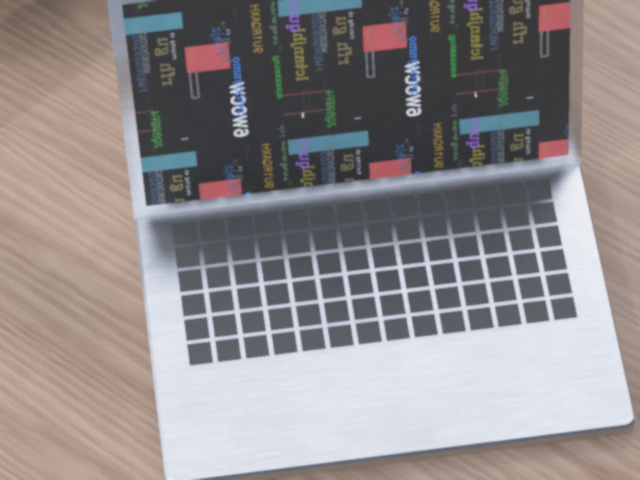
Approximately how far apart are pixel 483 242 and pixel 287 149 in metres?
0.148

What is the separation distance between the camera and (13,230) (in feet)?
6.390

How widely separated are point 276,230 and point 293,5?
0.175m

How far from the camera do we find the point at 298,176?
193.2cm

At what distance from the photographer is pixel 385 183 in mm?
1947

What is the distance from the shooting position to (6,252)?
6.360 feet

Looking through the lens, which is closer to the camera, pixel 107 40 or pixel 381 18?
pixel 381 18

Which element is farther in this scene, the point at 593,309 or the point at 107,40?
the point at 107,40

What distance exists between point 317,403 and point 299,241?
125mm

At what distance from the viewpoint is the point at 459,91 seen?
1.901 meters

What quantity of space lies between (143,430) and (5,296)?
14.2 cm

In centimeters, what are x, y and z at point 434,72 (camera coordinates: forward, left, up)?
(188.7, -7.7, 11.2)

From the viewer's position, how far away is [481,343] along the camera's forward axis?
1885mm

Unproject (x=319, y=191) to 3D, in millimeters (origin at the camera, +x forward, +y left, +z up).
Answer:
(1944, 0, 34)

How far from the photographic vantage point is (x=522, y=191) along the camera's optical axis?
6.381ft

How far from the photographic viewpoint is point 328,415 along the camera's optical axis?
6.096 feet
